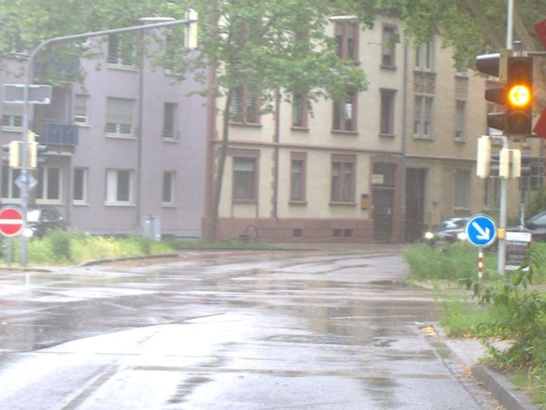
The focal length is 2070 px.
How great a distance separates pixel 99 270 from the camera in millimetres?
45035

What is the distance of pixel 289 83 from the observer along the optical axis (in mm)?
77580

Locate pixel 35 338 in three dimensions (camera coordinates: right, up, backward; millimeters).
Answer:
(-5186, -2887, -45050)

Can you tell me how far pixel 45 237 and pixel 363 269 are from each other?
8872 millimetres

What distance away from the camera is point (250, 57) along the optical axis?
79539 mm

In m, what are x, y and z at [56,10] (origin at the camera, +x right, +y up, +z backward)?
(-6.92, 6.17, -66.21)

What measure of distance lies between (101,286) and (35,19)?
2302cm

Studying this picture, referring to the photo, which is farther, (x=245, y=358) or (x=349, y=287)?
(x=349, y=287)

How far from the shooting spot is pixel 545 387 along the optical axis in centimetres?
1609

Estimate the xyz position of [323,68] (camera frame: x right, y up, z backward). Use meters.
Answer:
(1.89, 5.06, -77.93)

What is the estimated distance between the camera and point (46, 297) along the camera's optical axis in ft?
148

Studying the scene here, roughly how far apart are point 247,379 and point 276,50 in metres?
59.7

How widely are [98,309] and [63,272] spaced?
1200 mm

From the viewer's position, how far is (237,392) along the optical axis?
17.0m

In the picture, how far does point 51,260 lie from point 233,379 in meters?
32.1

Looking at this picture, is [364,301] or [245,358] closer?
[245,358]

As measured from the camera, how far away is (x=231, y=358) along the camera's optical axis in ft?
66.3

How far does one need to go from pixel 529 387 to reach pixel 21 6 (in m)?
52.5

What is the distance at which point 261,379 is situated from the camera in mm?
18205

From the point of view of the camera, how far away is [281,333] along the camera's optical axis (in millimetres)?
24037
